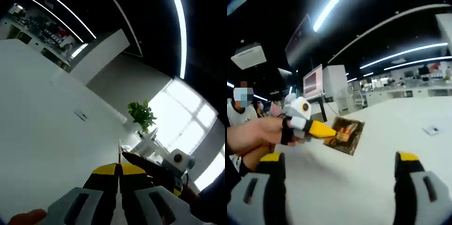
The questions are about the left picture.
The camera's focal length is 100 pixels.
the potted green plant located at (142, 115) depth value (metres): 1.00
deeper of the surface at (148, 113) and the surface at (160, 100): surface at (160, 100)
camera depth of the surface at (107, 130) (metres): 0.48
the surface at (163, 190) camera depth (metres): 0.04
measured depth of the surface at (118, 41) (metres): 2.41
